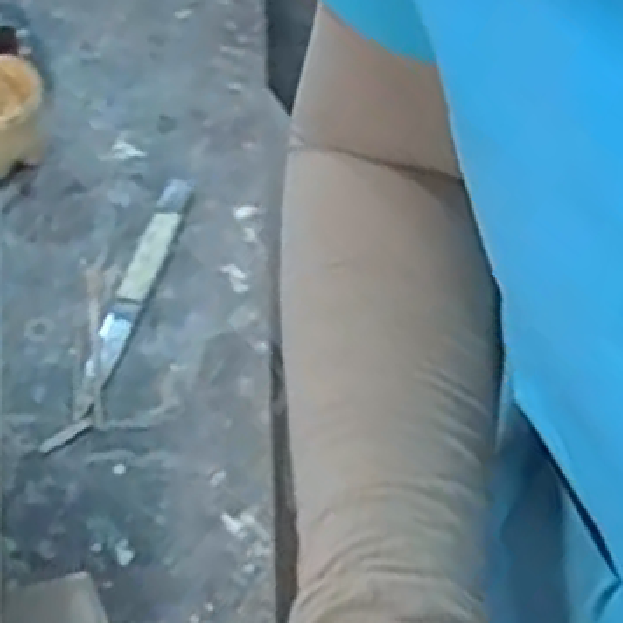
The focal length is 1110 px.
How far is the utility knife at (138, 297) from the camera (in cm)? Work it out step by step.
Edges: (185, 180), (91, 383)
True size across the line of sight ~ 12.5 cm
Apparent size = sqrt((185 - 91)**2 + (383 - 180)**2) = 224 px
Distance = focal length * true size / apparent size = 1110 * 12.5 / 224 = 61.9 cm
